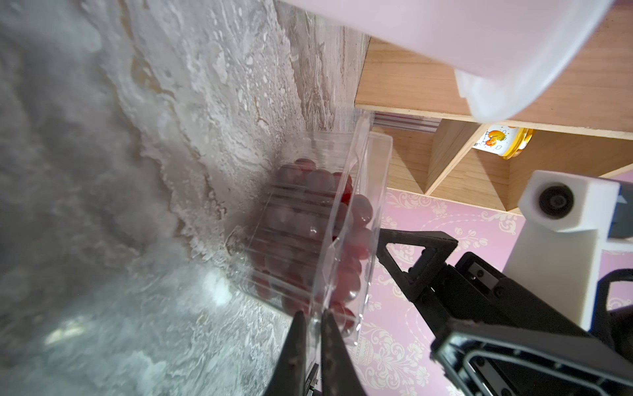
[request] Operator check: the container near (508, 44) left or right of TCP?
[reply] Right.
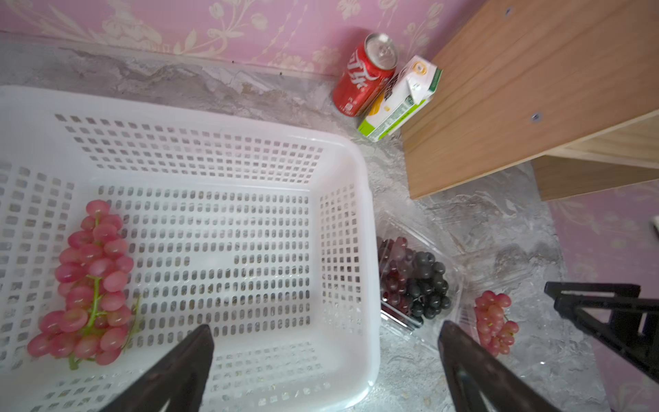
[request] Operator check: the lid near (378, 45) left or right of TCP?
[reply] Right.
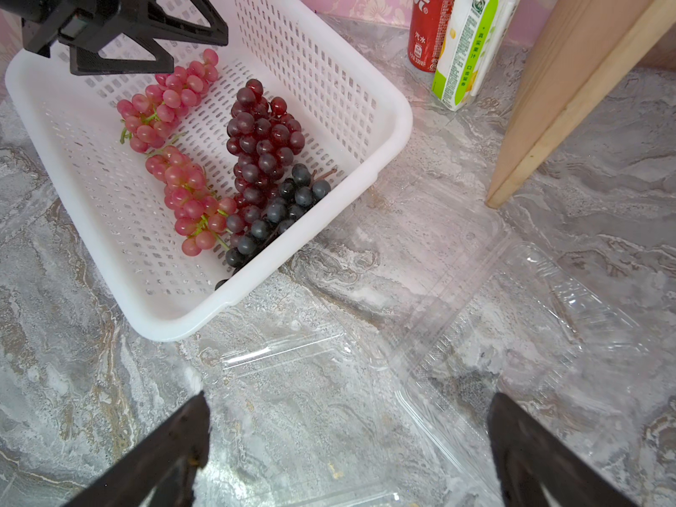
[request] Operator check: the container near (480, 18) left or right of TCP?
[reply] Right.
